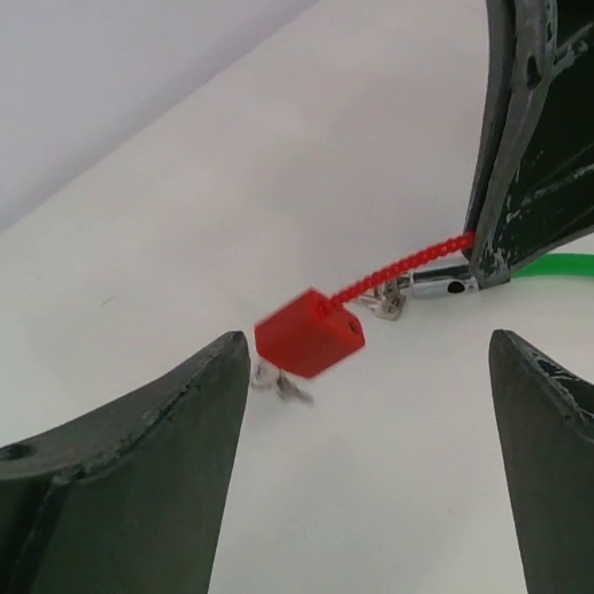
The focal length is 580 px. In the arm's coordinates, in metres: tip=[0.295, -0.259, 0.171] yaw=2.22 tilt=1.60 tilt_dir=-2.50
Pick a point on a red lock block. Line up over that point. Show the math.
Red lock block: pixel (309, 335)
Where the gripper would land: (462, 533)
Gap right in the picture ≈ -0.027 m
Gap up in the picture ≈ 0.023 m
Picture right, in the arm's axes = (cos(yaw), sin(yaw)) = (cos(2.22), sin(2.22)) = (-0.605, 0.797)
Picture up, in the arm's axes = (-sin(yaw), cos(yaw)) = (-0.797, -0.605)
Move = gap right * picture right + gap up * picture up = -0.027 * (-0.605, 0.797) + 0.023 * (-0.797, -0.605) = (-0.002, -0.035) m
Target = tip + move = (0.295, -0.259) + (-0.002, -0.035) = (0.293, -0.294) m
Length of the move = sqrt((-0.002)^2 + (-0.035)^2) = 0.035 m
Lined up already (within 0.02 m)? 0.035 >= 0.02, so no
